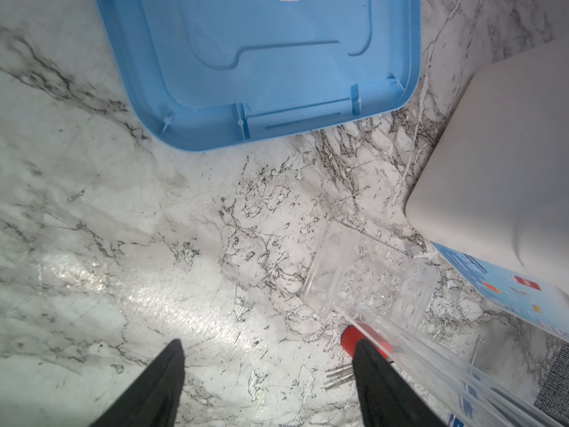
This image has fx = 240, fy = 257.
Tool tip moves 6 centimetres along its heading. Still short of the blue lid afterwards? yep
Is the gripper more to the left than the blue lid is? nope
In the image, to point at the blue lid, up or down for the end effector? up
